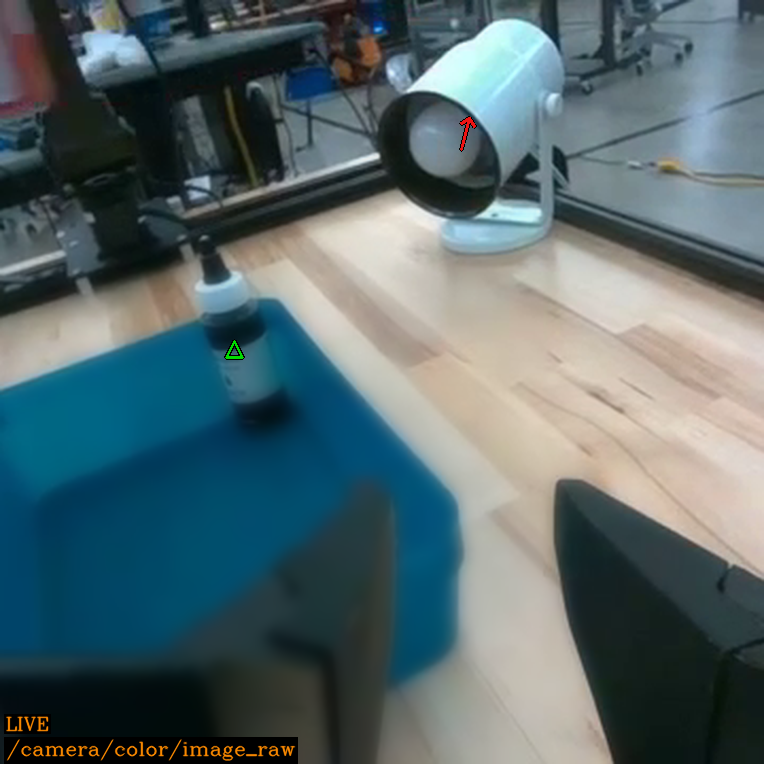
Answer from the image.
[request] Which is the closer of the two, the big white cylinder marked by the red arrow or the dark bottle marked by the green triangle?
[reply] Comparing the big white cylinder marked by the red arrow with the dark bottle marked by the green triangle, the nearer to the camera is the dark bottle.
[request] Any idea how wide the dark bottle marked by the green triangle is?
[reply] To grasp the dark bottle marked by the green triangle, the gripper must open about 1.3 inches.
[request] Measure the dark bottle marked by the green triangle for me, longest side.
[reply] Lengthwise, the dark bottle marked by the green triangle comes in at around 4.5 inches.
